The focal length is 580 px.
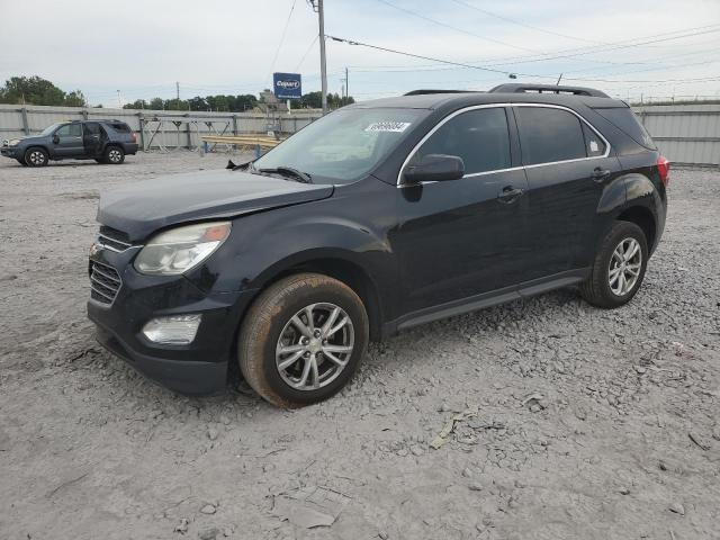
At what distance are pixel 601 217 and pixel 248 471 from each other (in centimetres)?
335

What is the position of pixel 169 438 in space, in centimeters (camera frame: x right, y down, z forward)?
(-100, 88, 304)

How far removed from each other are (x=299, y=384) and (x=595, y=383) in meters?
1.86

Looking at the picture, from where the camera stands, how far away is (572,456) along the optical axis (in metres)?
2.87

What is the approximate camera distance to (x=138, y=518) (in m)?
2.44

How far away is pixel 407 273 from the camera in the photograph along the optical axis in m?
3.58

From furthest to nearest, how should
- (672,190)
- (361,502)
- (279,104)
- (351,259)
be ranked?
(279,104) > (672,190) > (351,259) > (361,502)

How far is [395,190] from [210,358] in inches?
57.4

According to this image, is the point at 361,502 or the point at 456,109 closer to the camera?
the point at 361,502

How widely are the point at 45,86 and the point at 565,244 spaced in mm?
89621

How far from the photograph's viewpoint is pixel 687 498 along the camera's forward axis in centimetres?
254

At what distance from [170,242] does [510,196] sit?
2275 mm

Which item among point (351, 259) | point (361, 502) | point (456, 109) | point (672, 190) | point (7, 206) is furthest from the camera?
point (672, 190)

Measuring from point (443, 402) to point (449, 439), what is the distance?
407 mm

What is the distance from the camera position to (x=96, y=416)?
3.22 metres

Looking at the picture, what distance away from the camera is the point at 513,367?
3.87 m

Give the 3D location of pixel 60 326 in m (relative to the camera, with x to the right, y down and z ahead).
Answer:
(-2.30, 0.44, 4.46)

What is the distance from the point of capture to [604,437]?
3.04 m

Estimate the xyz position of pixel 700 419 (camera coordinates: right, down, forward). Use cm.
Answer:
(188, 82, 321)

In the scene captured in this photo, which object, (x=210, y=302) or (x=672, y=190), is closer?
(x=210, y=302)

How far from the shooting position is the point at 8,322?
4559 millimetres

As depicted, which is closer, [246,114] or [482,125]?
[482,125]

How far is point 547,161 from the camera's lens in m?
4.30
